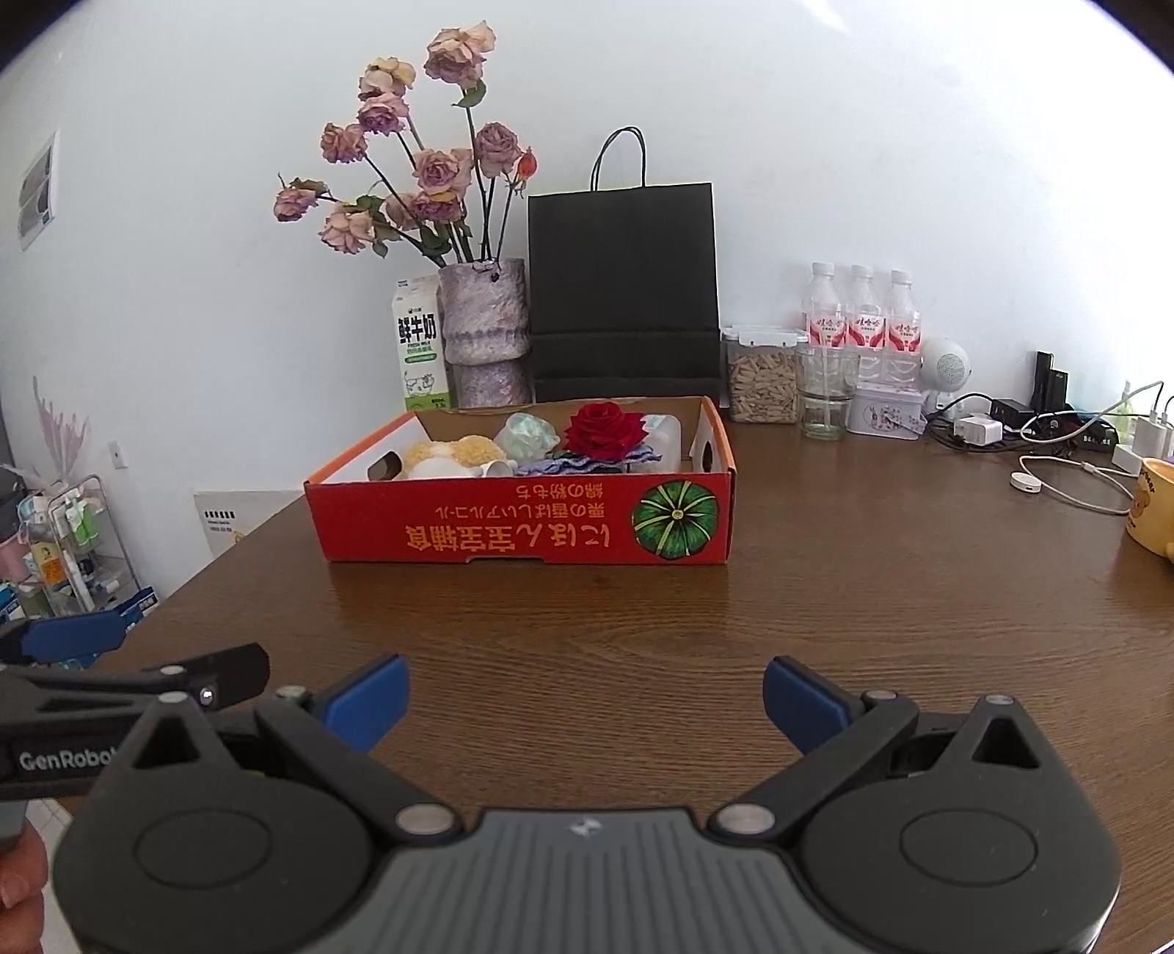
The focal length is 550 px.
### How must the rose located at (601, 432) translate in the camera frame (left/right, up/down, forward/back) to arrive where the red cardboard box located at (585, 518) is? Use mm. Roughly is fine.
12 left, then 62 down, then 16 back

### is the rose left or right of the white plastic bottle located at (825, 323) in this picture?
left

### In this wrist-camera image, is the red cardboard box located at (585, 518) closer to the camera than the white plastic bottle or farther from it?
closer

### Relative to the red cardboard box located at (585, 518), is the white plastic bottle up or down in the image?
up

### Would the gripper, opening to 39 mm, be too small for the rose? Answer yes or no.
Yes

